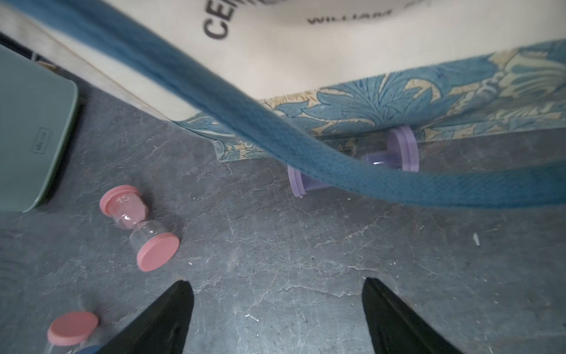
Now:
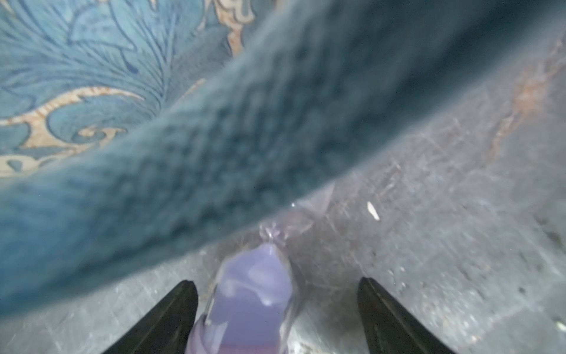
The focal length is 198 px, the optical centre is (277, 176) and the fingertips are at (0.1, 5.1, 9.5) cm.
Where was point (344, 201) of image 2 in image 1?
[458, 226]
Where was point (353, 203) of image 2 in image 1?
[463, 229]
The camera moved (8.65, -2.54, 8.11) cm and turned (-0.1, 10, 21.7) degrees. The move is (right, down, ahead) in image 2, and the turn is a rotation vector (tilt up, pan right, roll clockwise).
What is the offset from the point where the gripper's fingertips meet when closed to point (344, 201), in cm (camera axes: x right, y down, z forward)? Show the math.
In image 1: (458, 226)
Lens distortion: small
Without the rotation = (458, 226) rotated by (0.1, -10, -21.7) degrees = (408, 164)
Disparity in x = 408 - 344 = 64 px
Pixels from centre = 408 - 277 = 131 px
Depth = (focal length × move right - pixels from centre × move ahead) / disparity = (198 × 8.65 - 131 × 8.11) / 64 = (1712.7 - 1062.41) / 64 = 650.29 / 64 = 10.2 cm
Right of the camera = (x - centre x) × depth / focal length = (344 - 277) × 10.2 / 198 = 3.5 cm
Down from the camera = (y - centre y) × depth / focal length = (201 - 176) × 10.2 / 198 = 1.3 cm
From the fingertips = (right, down, depth) - fingertips = (3.5, 1.3, 10.2) - (0.1, 5.1, 9.5) = (3.4, -3.8, 0.7) cm
Between the fingers? no
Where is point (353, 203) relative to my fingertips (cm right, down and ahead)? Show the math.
In image 1: (463, 229)
Lens distortion: small
Without the rotation = (463, 229) rotated by (0.1, -10, -21.7) degrees = (412, 165)
Disparity in x = 412 - 353 = 59 px
Pixels from centre = 412 - 277 = 135 px
Depth = (focal length × move right - pixels from centre × move ahead) / disparity = (198 × 8.65 - 135 × 8.11) / 59 = (1712.7 - 1094.85) / 59 = 617.85 / 59 = 10.5 cm
Right of the camera = (x - centre x) × depth / focal length = (353 - 277) × 10.5 / 198 = 4.0 cm
Down from the camera = (y - centre y) × depth / focal length = (203 - 176) × 10.5 / 198 = 1.4 cm
From the fingertips = (right, down, depth) - fingertips = (4.0, 1.4, 10.5) - (0.1, 5.1, 9.5) = (3.9, -3.7, 1.0) cm
Between the fingers? no
